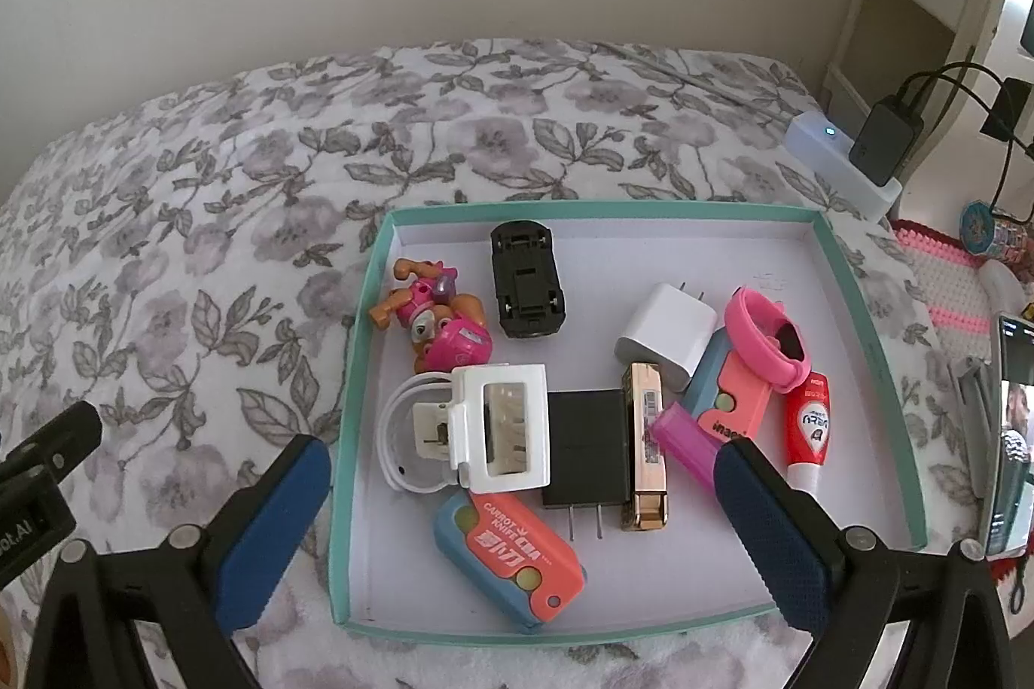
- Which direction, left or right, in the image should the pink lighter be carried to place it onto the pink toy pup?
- Left.
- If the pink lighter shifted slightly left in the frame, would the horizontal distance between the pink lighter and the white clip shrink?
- Yes.
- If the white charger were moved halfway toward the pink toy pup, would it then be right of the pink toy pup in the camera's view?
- Yes.
